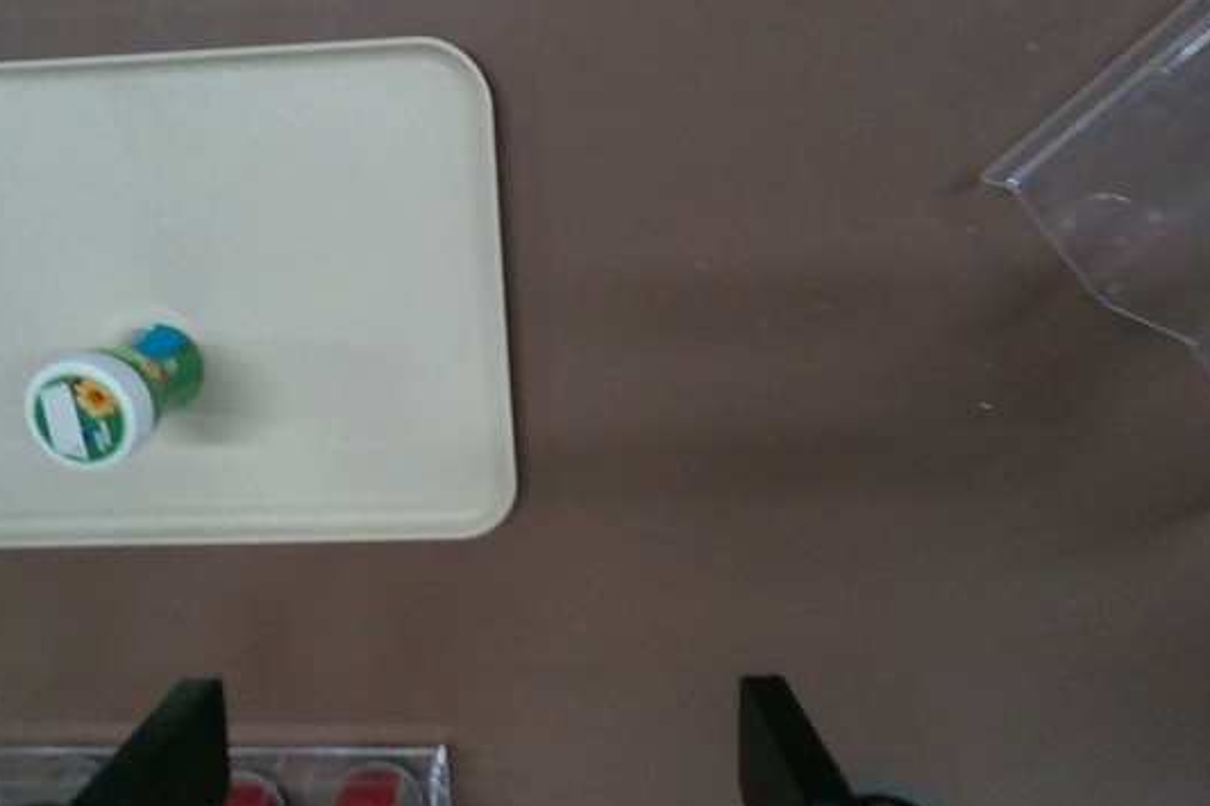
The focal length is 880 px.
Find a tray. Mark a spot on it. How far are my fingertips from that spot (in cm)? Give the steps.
Where the fingertips would meet: pixel (486, 683), depth ≈ 15.5 cm
Tray: pixel (287, 205), depth ≈ 45.4 cm
Ahead = object depth - fingertip depth = 45.4 - 15.5 = 29.9 cm
Right of the fingertips ≈ -12.3 cm
Down from the fingertips ≈ -14.6 cm
Straight-line distance = √(ahead² + right² + down²) = √(29.9² + (-12.3)² + (-14.6)²) = 35.5 cm
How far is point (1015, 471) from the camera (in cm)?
48.6
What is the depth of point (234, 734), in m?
0.561
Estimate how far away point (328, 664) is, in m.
0.542
